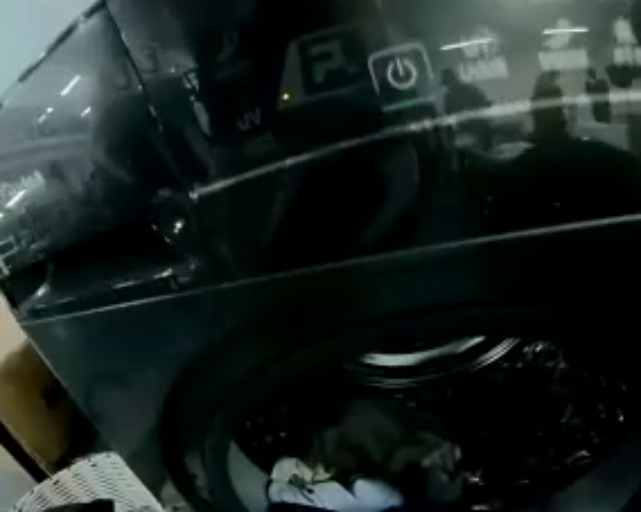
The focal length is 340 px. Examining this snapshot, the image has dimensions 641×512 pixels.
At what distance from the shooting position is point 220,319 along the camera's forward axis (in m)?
0.16

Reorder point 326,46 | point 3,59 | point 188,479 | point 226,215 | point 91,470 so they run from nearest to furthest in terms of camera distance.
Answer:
1. point 326,46
2. point 226,215
3. point 188,479
4. point 91,470
5. point 3,59

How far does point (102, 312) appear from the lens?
0.17 meters

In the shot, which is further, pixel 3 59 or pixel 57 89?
pixel 3 59

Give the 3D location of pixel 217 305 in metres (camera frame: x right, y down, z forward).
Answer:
(-0.049, 0.023, 0.159)

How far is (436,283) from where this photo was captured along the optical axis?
142 millimetres

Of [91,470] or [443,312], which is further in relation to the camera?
[91,470]

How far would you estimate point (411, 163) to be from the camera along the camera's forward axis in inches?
4.91

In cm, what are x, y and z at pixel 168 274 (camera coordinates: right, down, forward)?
(-7.2, 0.7, 15.4)

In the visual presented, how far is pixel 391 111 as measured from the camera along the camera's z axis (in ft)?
0.39

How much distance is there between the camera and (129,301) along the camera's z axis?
0.17m

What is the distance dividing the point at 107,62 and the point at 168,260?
9.2cm

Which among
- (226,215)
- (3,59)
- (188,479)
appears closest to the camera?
(226,215)

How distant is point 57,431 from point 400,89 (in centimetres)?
125.4

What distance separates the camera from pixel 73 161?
5.33 inches

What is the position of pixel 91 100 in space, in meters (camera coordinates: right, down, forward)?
(-0.091, -0.074, 0.124)

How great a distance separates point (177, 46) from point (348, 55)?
2.37 inches

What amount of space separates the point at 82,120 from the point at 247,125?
0.08m

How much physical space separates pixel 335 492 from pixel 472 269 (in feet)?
0.98

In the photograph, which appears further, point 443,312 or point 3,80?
point 3,80

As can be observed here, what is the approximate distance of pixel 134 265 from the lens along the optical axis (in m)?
0.15

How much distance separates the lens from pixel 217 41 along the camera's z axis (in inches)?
4.48

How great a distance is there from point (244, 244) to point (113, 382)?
0.523 feet
